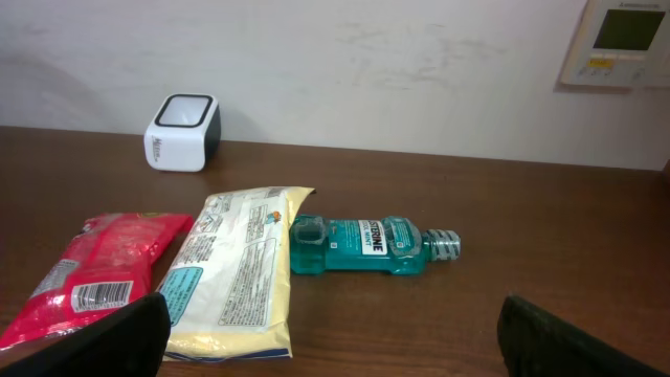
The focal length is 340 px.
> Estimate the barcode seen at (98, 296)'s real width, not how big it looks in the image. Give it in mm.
22 mm
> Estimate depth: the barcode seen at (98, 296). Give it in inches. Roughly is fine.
10 in
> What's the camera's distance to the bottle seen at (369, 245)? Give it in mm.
334 mm
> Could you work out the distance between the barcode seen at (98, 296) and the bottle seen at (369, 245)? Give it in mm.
232 mm
